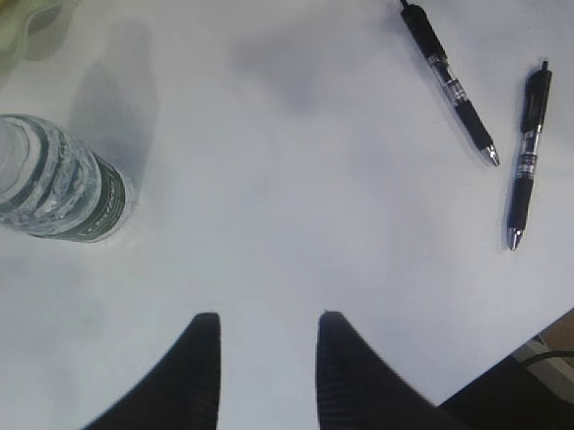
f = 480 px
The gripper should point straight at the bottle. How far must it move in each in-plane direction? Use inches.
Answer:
left: 4.3 inches, up: 0.5 inches
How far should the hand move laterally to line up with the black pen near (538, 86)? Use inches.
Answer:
right: 8.1 inches
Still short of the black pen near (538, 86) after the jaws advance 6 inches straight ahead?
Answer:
yes
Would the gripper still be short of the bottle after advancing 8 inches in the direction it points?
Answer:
no
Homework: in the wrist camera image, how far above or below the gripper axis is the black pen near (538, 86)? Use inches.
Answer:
up: 1.3 inches
